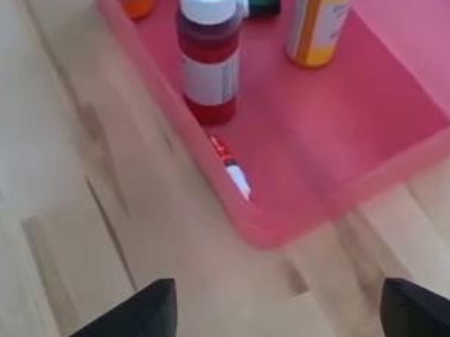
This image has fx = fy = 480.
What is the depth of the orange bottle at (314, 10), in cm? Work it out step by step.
True size ~ 3.0 cm
Opposite edges: (295, 5), (343, 18)
Size in pixels = sqrt((343 - 295)**2 + (18 - 5)**2) = 50 px
Distance = focal length * true size / size in pixels = 480 * 3.0 / 50 = 28.8 cm
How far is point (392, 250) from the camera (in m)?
0.279
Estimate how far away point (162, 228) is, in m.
0.278
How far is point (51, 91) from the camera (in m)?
0.314
